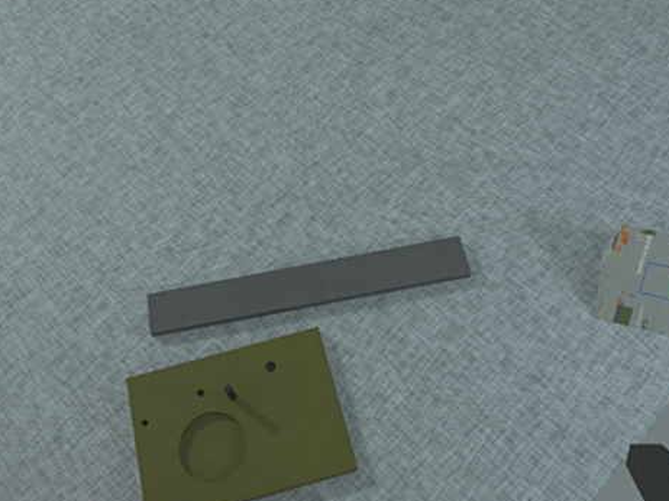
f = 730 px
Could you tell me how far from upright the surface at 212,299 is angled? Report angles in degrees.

About 90°

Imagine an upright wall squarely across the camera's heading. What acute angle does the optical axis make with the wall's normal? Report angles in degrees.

About 66°

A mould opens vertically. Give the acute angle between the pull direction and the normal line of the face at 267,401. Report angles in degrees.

About 0°

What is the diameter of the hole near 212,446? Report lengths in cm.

About 4 centimetres

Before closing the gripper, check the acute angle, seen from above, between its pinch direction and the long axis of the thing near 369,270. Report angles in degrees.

About 8°

